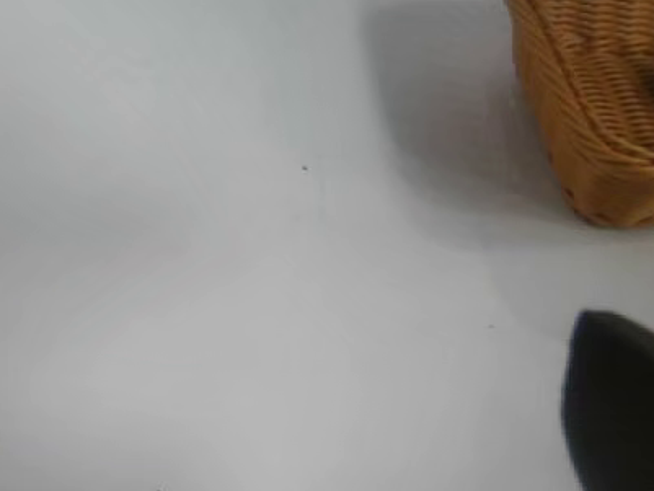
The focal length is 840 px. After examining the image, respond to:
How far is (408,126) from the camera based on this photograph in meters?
0.506

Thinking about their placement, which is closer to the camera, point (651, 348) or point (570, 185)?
point (651, 348)

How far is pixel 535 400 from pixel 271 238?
0.154 m

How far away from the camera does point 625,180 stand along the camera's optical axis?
1.324 ft

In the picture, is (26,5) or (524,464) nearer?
(524,464)

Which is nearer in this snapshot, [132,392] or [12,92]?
[132,392]

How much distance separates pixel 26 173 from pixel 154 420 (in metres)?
0.164

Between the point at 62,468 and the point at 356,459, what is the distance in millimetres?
128

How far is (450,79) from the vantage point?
53.3cm

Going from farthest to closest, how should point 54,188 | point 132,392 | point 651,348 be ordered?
point 54,188
point 132,392
point 651,348

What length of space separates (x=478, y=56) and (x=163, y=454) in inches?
12.77

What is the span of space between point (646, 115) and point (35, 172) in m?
0.359

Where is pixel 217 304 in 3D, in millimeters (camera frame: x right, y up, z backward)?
(-55, -29, -422)

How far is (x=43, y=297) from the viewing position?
0.414 meters

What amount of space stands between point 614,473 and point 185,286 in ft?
1.083

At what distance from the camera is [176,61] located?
20.43 inches

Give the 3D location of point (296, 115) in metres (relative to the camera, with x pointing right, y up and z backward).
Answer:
(-0.019, 0.079, -0.503)

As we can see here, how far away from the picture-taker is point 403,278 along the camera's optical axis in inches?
17.42

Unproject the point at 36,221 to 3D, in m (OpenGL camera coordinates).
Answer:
(-0.154, 0.013, -0.440)

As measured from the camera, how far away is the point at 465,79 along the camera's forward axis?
535mm

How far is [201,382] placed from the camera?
39.7 centimetres

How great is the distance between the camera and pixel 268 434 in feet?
1.265

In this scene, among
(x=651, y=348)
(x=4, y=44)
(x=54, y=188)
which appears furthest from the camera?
(x=4, y=44)
